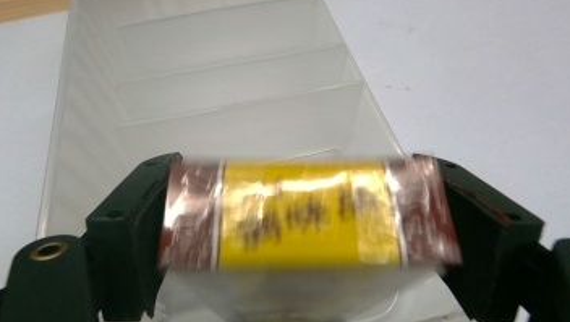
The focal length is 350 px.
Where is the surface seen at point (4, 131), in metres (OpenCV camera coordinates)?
(-0.199, -0.021, 0.234)

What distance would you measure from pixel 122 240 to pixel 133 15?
0.211 m

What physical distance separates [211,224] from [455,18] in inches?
12.44

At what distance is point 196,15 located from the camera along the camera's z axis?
0.691 ft

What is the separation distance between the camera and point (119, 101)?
183 mm

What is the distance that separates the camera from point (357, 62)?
0.914 feet

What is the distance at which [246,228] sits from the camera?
0.236ft

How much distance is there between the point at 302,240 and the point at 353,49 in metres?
0.243

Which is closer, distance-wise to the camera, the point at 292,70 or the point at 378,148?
the point at 378,148

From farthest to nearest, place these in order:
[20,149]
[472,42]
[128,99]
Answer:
[472,42]
[20,149]
[128,99]

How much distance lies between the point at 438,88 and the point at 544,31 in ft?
0.397

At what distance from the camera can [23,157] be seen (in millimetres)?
223

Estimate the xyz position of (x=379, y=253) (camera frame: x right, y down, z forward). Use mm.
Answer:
(19, 19, 72)

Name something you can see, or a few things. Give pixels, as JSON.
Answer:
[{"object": "clear divided box", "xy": [243, 84]}]

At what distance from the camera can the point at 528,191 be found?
0.221 m

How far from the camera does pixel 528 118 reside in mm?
252

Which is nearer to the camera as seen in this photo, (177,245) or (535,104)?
(177,245)

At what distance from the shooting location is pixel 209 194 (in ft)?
0.244
